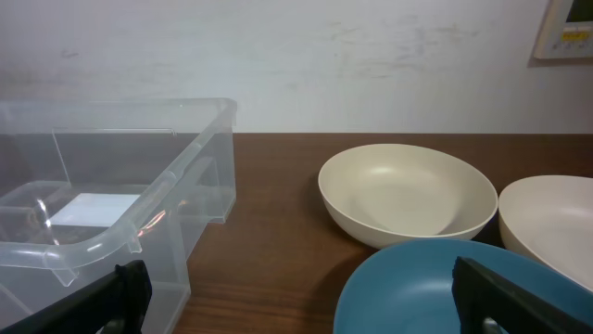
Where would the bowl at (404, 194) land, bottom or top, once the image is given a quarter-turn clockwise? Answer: bottom
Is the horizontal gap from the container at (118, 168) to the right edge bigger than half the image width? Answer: yes
